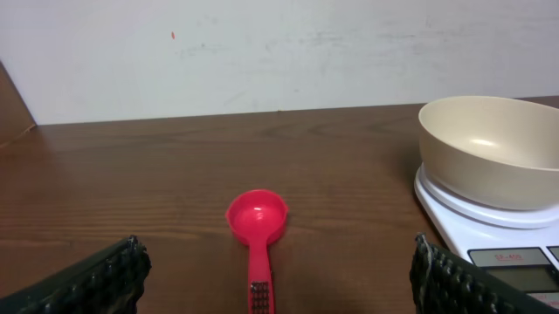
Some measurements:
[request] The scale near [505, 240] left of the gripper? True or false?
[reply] false
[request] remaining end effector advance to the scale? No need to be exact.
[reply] 13 centimeters
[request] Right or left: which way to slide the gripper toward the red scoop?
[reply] left
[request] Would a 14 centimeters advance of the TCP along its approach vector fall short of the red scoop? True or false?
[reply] true
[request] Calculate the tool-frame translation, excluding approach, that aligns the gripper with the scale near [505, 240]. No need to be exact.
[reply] 21 centimeters right, 12 centimeters down
